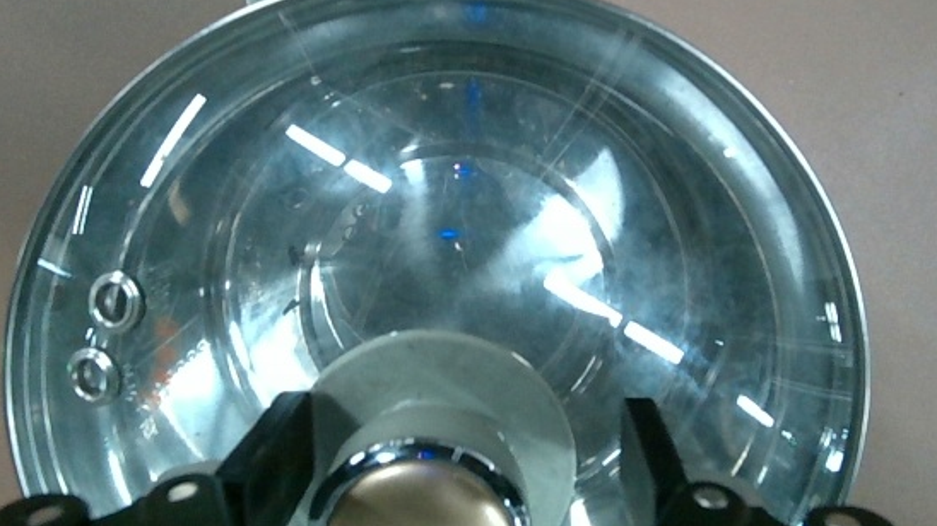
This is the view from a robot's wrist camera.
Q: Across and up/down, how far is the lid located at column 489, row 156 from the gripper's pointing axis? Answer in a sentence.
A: To line the gripper up with the lid located at column 489, row 156 in its own frame, it should move 0.3 centimetres to the right and 6.8 centimetres up.
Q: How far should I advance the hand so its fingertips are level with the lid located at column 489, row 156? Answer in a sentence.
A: For the fingertips to be even with the lid located at column 489, row 156, the arm must advance 11.1 centimetres.
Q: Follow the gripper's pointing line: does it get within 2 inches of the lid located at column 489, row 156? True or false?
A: False
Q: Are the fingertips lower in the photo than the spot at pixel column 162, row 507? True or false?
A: False.
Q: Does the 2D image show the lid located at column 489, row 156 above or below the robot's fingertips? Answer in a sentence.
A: In the 2D image, the lid located at column 489, row 156 is above the robot's fingertips.
